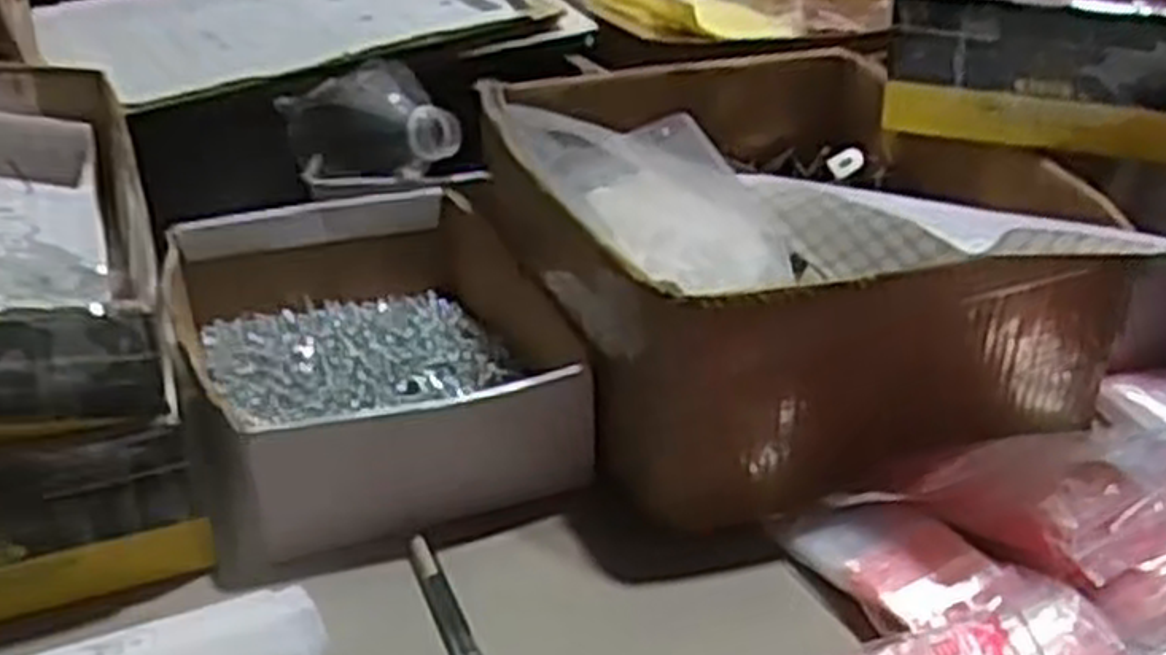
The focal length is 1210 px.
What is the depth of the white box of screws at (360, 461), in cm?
63.6
